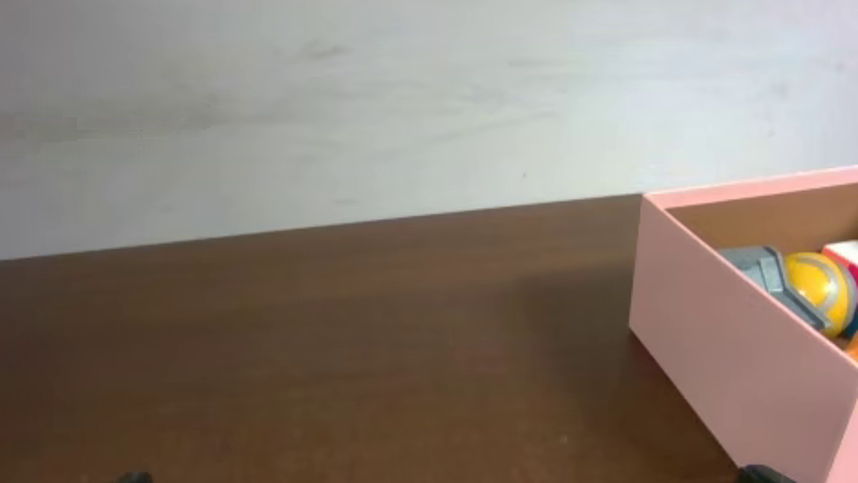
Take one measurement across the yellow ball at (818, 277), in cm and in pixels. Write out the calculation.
Actual size ≈ 5.0 cm
Edges: (801, 253), (849, 322)
Size in the image = √((849 - 801)² + (322 - 253)²) = 84 px
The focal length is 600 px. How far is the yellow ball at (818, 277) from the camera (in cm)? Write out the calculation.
Depth = focal length · actual size / size in the image = 600 · 5.0 / 84 = 35.7 cm
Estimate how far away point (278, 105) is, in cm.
56.6
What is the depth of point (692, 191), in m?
0.376
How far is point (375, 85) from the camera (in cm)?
56.5
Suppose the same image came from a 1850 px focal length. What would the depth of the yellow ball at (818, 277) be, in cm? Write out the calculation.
Depth = focal length · actual size / size in the image = 1850 · 5.0 / 84 = 110.1 cm
